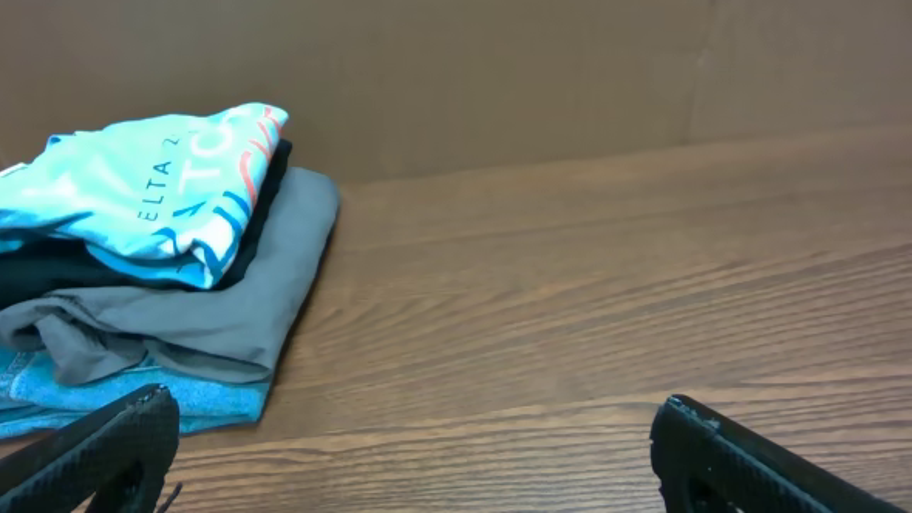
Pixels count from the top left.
Operator: How far apart are the jaw tips and the gray garment seen at (212, 334), in m?
Robot: About 0.251 m
Operator: How far am I from the black garment seen at (54, 264), measured at the fingertips, in m?
Robot: About 0.323 m
